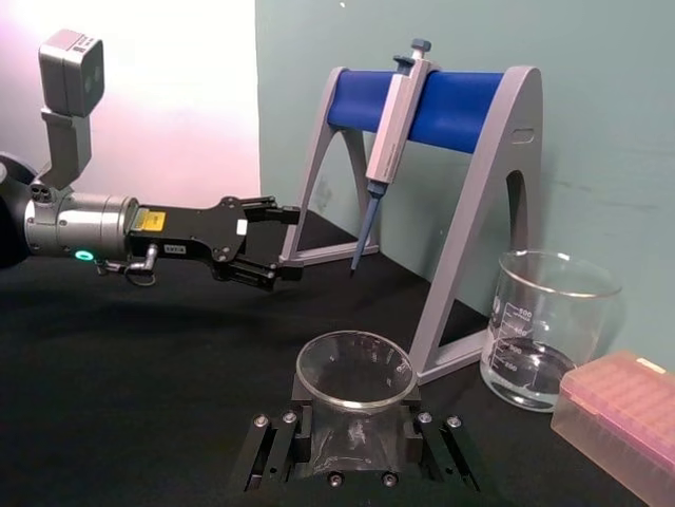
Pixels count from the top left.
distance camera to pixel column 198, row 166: 104.7 cm
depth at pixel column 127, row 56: 89.5 cm
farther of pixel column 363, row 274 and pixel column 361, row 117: Pixel column 363, row 274
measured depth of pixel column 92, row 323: 44.4 cm
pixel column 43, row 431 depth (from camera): 30.8 cm
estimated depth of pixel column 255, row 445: 13.9 cm
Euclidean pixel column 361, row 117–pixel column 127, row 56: 68.9 cm
